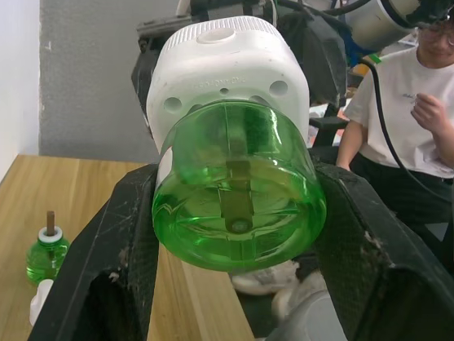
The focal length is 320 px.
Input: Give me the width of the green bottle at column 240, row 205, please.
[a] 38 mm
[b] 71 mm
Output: [a]
